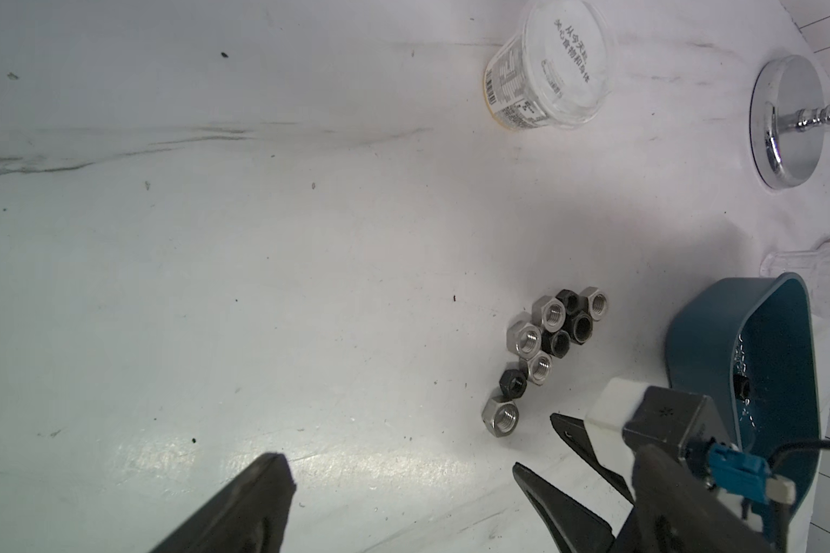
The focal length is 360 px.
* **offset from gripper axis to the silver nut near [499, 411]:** 0.036 m right / 0.124 m down
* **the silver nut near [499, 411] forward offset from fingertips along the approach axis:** 0.128 m
